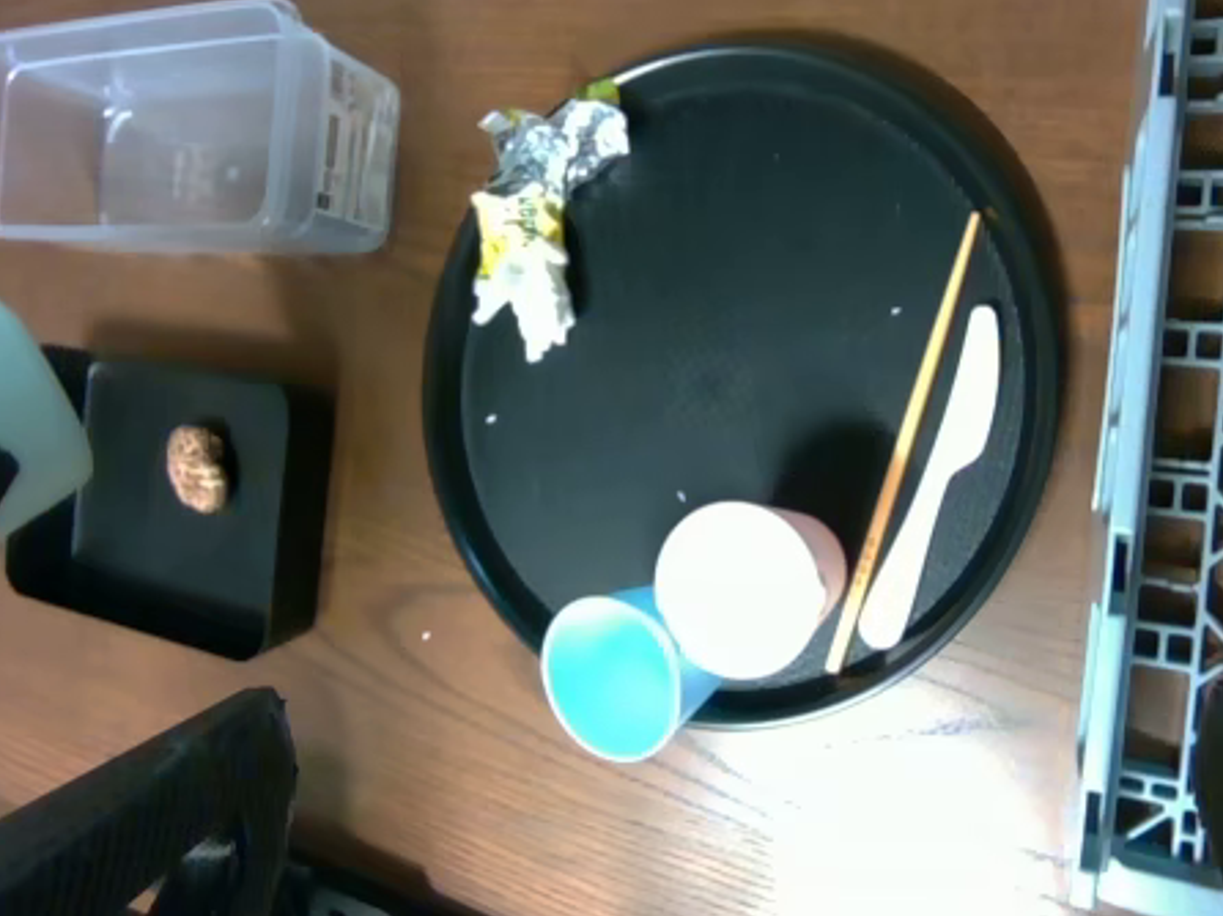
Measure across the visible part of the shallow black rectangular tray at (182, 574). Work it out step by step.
Real size: about 18.8 cm
Edge pixels: (151, 631), (200, 372)
Apparent size = sqrt((200 - 151)^2 + (631 - 372)^2) = 264 px
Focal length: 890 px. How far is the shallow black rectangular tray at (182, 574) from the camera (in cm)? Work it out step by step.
Distance = focal length * real size / apparent size = 890 * 18.8 / 264 = 63.4 cm
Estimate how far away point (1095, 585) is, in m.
0.420
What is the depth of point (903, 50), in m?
0.454
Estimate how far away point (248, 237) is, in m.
0.510
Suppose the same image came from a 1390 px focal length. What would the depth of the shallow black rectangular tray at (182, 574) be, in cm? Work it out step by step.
Distance = focal length * real size / apparent size = 1390 * 18.8 / 264 = 99.0 cm
